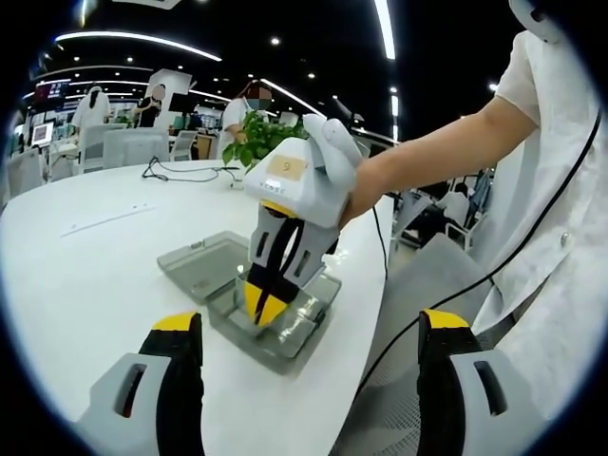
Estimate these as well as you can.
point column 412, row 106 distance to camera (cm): 368.8
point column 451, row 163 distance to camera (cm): 18.2
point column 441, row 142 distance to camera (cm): 17.9
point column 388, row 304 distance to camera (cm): 31.9
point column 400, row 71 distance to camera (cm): 266.5
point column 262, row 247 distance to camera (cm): 19.0
